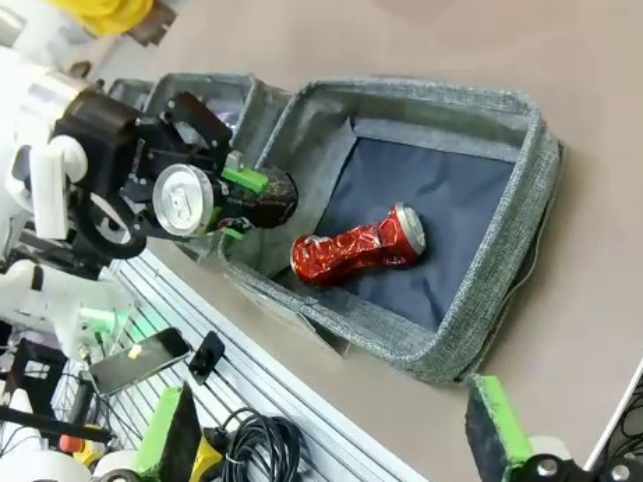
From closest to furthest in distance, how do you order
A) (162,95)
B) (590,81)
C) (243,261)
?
(590,81), (243,261), (162,95)

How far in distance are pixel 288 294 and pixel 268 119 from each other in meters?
0.237

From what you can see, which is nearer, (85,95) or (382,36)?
(85,95)

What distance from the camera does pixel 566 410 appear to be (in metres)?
0.322

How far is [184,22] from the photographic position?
1106mm

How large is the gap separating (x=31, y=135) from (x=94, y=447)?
76.0cm

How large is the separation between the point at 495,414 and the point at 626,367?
26.1 centimetres

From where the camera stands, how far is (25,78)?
39.6cm

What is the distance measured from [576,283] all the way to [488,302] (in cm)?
7.7

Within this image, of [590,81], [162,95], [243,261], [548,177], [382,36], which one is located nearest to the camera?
[548,177]

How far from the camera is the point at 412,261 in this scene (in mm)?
446

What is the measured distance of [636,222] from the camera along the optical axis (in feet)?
1.100

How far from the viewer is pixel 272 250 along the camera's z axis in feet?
1.833

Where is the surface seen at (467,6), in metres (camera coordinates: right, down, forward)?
(0.170, -0.274, 0.531)

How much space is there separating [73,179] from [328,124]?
11.34 inches

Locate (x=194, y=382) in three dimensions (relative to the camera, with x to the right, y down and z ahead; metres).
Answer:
(-0.216, 0.240, 0.822)

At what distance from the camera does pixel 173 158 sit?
1.317 feet

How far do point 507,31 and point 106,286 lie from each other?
0.972 metres

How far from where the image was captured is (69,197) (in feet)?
1.228

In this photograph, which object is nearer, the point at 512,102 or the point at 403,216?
the point at 512,102

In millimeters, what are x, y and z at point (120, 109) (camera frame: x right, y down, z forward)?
(-173, -115, 407)

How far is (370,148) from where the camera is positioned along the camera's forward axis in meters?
0.539
